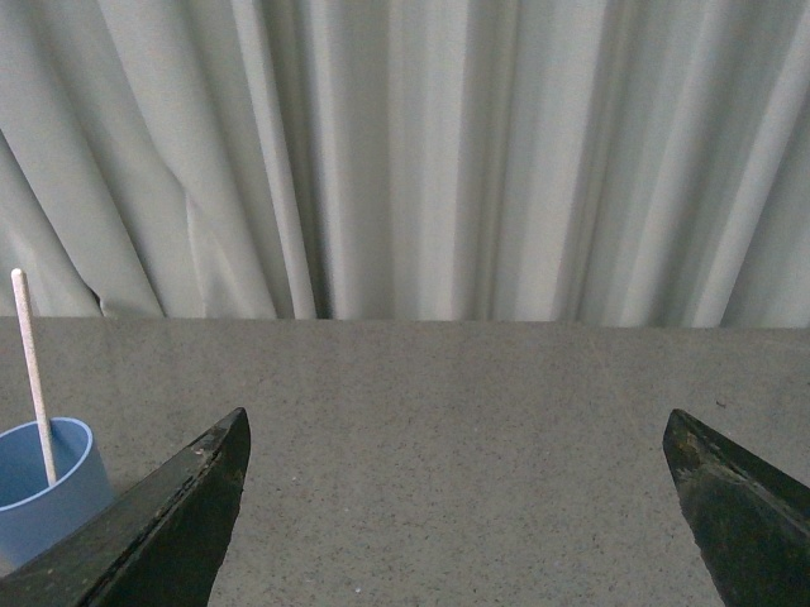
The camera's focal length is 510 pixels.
Prompt: In the picture from the camera on the wrist, what's the up/down difference between the cup at column 41, row 515 and the gripper's direction line?
Response: 0.194 metres down

Prompt: how much left or right till im lined up with the cup at column 41, row 515
Response: 0.232 metres to the left

Prompt: Tell me whether the jaws would still fall short of the cup at column 41, row 515 once pushed 0.3 metres along their axis. True or false?
Response: false

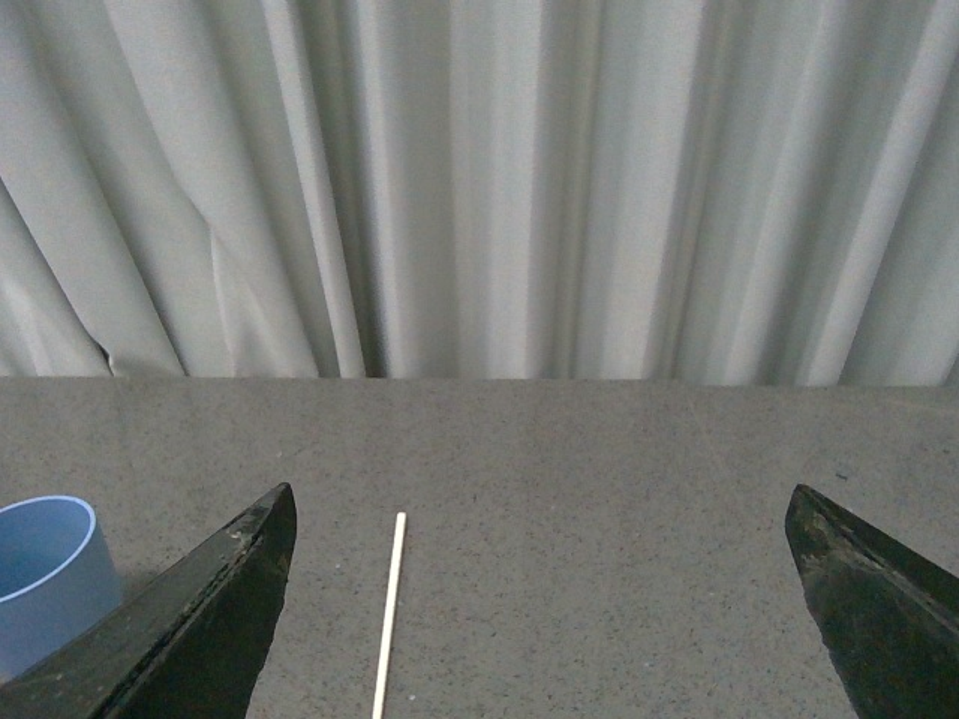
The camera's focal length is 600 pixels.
Prompt: In the picture from the camera on the wrist, what's the up/down difference between the cup at column 62, row 587 and the gripper's direction line?
Response: 0.190 metres down

Prompt: how much left or right till im lined up with the cup at column 62, row 587
Response: 0.231 metres to the left

Prompt: Tell me whether the jaws would still fall short of the cup at column 62, row 587 once pushed 0.061 metres along their axis. True or false?
Response: true

